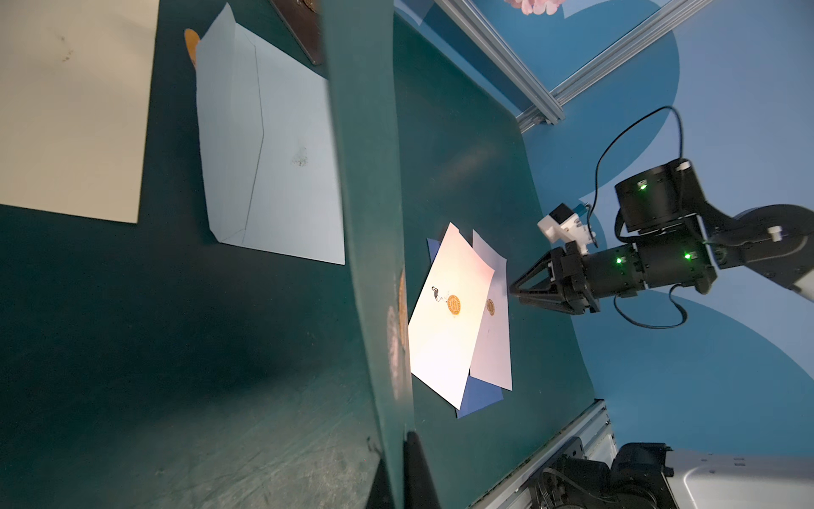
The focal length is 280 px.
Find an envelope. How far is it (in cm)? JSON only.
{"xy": [264, 112], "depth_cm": 26.5}
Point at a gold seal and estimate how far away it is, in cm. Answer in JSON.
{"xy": [453, 303], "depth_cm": 38.3}
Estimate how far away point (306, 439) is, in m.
0.224
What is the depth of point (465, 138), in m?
0.520
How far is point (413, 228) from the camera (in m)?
0.365
